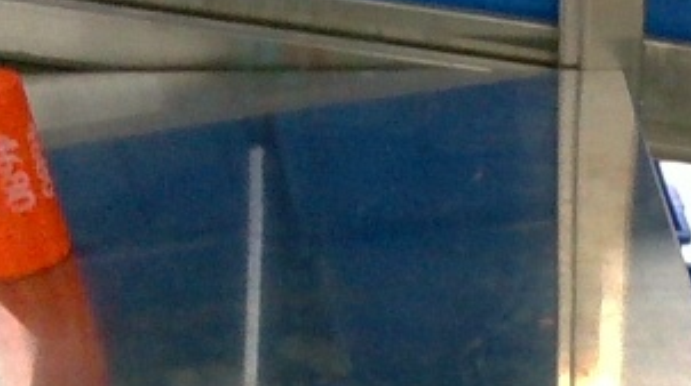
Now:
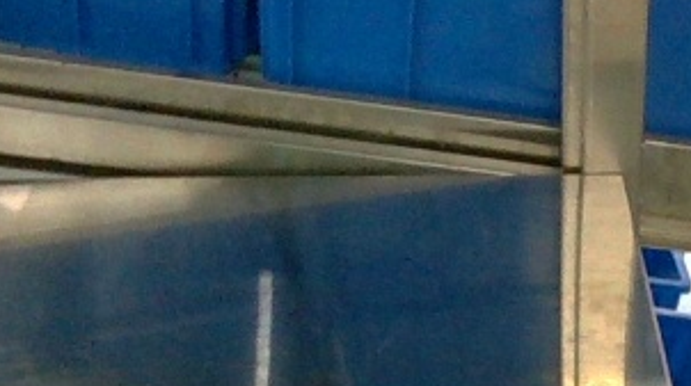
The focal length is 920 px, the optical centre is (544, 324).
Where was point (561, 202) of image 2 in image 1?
[559, 101]
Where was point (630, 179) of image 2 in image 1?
[631, 78]
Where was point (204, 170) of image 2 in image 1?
[182, 65]
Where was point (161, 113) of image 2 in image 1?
[136, 7]
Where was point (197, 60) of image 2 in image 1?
out of view
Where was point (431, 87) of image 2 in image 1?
out of view
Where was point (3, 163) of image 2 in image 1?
out of view
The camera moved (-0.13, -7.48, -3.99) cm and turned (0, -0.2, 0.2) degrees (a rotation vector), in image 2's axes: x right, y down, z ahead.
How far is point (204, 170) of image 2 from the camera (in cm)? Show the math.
Same point in image 1: (182, 65)
Lens distortion: small
With the camera's turn undone = (182, 65) rotated by (0, 0.2, -0.2) degrees = (185, 67)
Shift in y = 67 − 170 = -103 px
Pixels from centre = 67 − 324 = -257 px
Depth = (focal length × move down − pixels from centre × move ahead) / shift = (920 × (-7.48) − (-257) × (-3.99)) / (-103) = (-6881.6 − 1025.43) / (-103) = -7907.03 / (-103) = 76.8 cm
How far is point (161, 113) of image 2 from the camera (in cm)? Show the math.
Same point in image 1: (136, 7)
Lens distortion: small
With the camera's turn undone = (136, 7) rotated by (0, 0.2, -0.2) degrees = (139, 9)
Shift in y = 9 − 113 = -104 px
Pixels from centre = 9 − 324 = -315 px
Depth = (focal length × move down − pixels from centre × move ahead) / shift = (920 × (-7.48) − (-315) × (-3.99)) / (-104) = (-6881.6 − 1256.85) / (-104) = -8138.45 / (-104) = 78.3 cm
